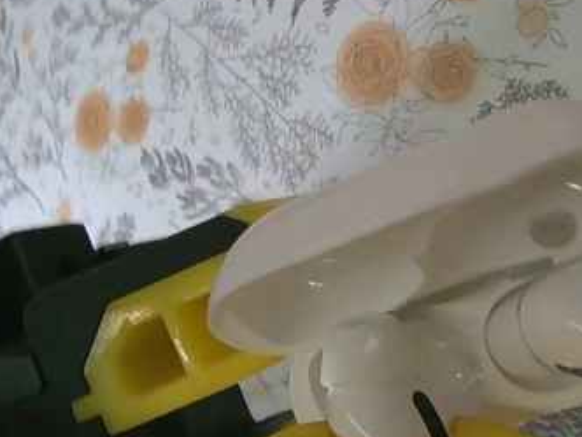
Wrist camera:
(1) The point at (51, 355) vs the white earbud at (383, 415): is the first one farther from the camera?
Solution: yes
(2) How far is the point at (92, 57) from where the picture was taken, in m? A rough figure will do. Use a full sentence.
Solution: Seen from the camera, the point at (92, 57) lies at a depth of 0.46 m.
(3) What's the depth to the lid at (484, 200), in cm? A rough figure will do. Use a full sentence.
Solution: From where the picture was taken, the lid at (484, 200) is about 7 cm away.
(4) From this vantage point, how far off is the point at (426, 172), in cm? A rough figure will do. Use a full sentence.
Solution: In camera coordinates, the point at (426, 172) has a depth of 8 cm.
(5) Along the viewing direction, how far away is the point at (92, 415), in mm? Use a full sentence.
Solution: The point at (92, 415) is at a depth of 113 mm.
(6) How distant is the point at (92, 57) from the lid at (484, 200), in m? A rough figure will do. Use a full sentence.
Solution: The Euclidean distance from the lid at (484, 200) to the point at (92, 57) measures 0.43 m.
